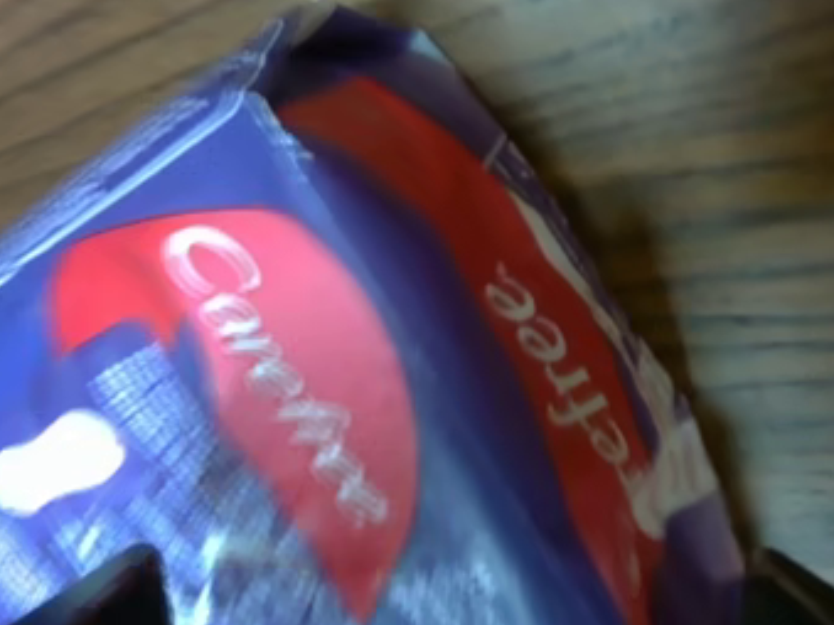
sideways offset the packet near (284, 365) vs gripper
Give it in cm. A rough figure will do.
Left: 2 centimeters
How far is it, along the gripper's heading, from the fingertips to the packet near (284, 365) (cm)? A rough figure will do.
1 centimeter
